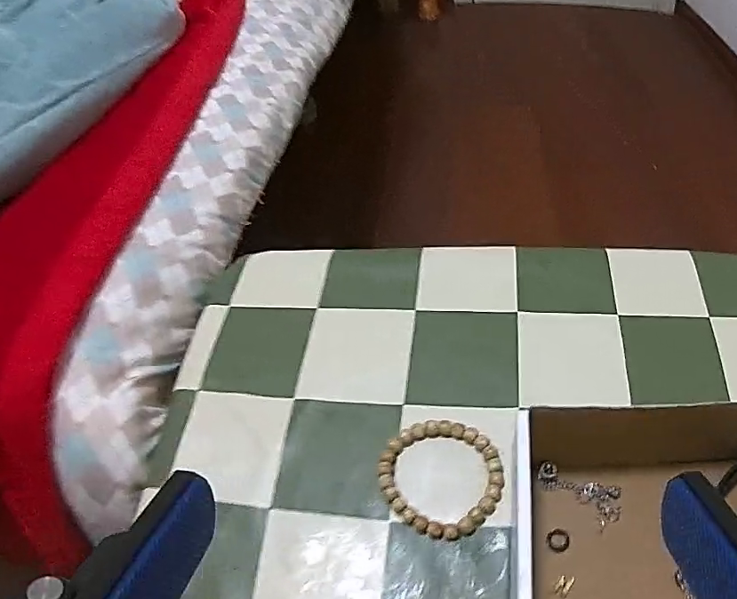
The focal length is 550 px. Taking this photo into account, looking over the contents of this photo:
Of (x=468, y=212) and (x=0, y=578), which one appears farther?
(x=468, y=212)

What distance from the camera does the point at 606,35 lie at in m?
1.67

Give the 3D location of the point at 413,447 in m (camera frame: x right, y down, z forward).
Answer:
(0.027, 0.092, 0.331)

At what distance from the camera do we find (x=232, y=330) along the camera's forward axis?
41.7 cm

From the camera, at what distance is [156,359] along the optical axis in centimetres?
43.0

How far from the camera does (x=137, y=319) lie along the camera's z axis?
433 mm

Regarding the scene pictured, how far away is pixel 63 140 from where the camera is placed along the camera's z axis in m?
0.56

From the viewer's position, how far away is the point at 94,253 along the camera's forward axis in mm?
445

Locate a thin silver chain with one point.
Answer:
(586, 495)

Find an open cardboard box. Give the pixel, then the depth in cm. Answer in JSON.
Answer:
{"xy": [670, 423], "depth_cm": 25.4}

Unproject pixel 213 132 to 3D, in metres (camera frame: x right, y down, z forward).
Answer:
(-0.185, -0.195, 0.605)

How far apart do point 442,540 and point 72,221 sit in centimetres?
43.4

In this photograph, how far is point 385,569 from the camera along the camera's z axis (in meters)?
0.28

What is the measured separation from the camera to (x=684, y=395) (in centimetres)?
31.8

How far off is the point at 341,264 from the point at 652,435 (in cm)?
27.4

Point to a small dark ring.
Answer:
[557, 541]

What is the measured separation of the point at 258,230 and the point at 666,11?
1925 mm

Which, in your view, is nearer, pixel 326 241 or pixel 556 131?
pixel 326 241

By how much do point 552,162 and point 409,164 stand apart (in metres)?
0.34

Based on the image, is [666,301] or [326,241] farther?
[326,241]

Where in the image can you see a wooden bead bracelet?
(442,492)
